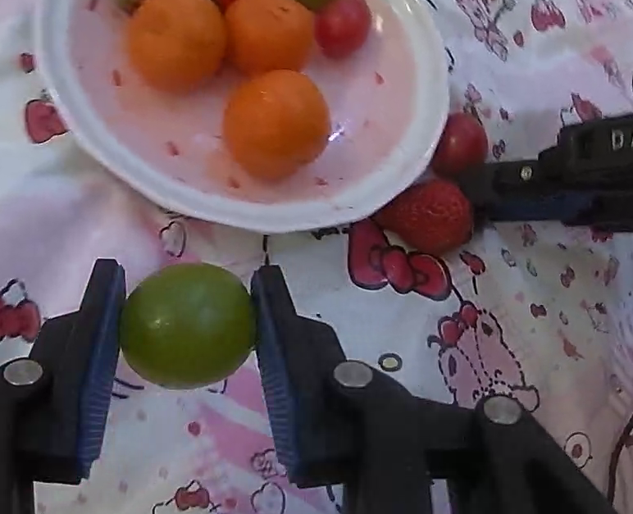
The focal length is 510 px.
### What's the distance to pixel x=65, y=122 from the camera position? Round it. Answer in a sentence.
The range from the camera to pixel x=65, y=122 is 16 centimeters.

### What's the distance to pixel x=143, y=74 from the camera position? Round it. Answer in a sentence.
The range from the camera to pixel x=143, y=74 is 19 centimeters.

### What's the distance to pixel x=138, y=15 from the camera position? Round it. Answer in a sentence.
The range from the camera to pixel x=138, y=15 is 18 centimeters.

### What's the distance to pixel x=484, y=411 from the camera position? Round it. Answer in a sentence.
The range from the camera to pixel x=484, y=411 is 8 centimeters.

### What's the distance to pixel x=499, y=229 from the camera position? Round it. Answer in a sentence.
The range from the camera to pixel x=499, y=229 is 25 centimeters.

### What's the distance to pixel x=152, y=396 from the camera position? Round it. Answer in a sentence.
The range from the camera to pixel x=152, y=396 is 17 centimeters.

